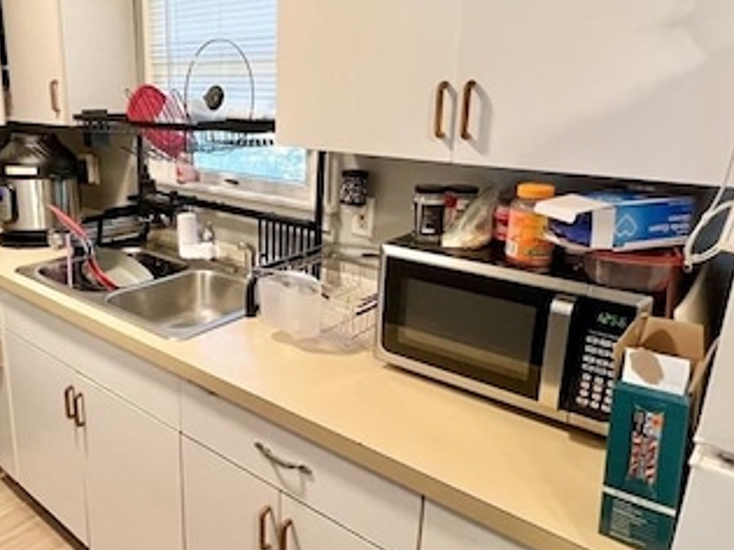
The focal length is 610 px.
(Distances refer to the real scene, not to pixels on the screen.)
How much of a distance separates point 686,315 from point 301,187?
1133 mm

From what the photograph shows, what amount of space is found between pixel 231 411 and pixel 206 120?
0.94 metres

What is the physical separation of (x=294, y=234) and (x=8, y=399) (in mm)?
1164

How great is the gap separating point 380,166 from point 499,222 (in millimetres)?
512

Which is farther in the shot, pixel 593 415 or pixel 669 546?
pixel 593 415

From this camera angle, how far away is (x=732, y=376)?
0.69 metres

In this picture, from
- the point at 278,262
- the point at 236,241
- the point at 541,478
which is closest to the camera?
the point at 541,478

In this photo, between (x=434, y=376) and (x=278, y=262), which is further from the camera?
(x=278, y=262)

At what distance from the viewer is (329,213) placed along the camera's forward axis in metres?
1.76

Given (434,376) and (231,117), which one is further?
(231,117)

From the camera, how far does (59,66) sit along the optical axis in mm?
1925

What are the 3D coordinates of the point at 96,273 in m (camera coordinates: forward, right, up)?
(1.81, -0.87, 0.00)

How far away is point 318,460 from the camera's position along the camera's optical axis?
116 centimetres

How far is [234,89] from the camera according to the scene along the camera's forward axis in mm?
1944

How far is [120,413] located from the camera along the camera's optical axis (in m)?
1.52

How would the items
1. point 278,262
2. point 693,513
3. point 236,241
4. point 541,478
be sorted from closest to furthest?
point 693,513 → point 541,478 → point 278,262 → point 236,241

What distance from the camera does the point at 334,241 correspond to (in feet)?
5.83

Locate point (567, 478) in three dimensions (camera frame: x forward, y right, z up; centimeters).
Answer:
(103, 29, -31)

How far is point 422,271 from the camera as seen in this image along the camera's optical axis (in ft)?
4.08

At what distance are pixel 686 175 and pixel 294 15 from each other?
2.63 ft

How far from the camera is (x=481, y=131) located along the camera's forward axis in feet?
3.74

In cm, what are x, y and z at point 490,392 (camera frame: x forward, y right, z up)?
(120, 21, -21)

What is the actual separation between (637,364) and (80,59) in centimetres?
195
